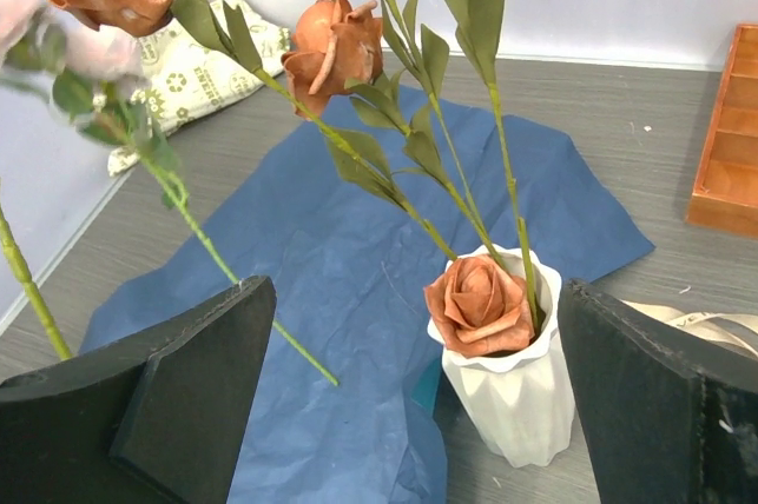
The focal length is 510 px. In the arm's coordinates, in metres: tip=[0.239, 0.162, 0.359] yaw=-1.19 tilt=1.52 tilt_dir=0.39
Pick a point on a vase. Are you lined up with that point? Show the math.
Vase: at (513, 389)
Going straight down, the gripper lands at: (519, 494)
Offset right in the picture: about 0.017 m
Offset up in the picture: about 0.017 m
Picture right, in the arm's axes = (cos(yaw), sin(yaw)) = (cos(-1.19), sin(-1.19)) = (0.372, -0.928)
Picture up, in the arm's axes = (-sin(yaw), cos(yaw)) = (0.928, 0.372)
Move = offset right * picture right + offset up * picture up = 0.017 * (0.372, -0.928) + 0.017 * (0.928, 0.372) = (0.022, -0.009) m
Goal = tip + move = (0.239, 0.162) + (0.022, -0.009) = (0.261, 0.153) m
Distance to move = sqrt(0.022^2 + (-0.009)^2) = 0.024 m
Lined up (within 0.02 m)? 0.024 >= 0.02, so no
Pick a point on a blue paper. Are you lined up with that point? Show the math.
Blue paper: at (342, 444)
Going straight down, the gripper lands at: (519, 494)
Offset right in the picture: about -0.157 m
Offset up in the picture: about 0.049 m
Picture right, in the arm's axes = (cos(yaw), sin(yaw)) = (cos(-1.19), sin(-1.19)) = (0.372, -0.928)
Picture up, in the arm's axes = (-sin(yaw), cos(yaw)) = (0.928, 0.372)
Move = offset right * picture right + offset up * picture up = -0.157 * (0.372, -0.928) + 0.049 * (0.928, 0.372) = (-0.013, 0.164) m
Goal = tip + move = (0.239, 0.162) + (-0.013, 0.164) = (0.226, 0.326) m
Distance to move = sqrt((-0.013)^2 + 0.164^2) = 0.165 m
Lined up (within 0.02 m)? 0.165 >= 0.02, so no
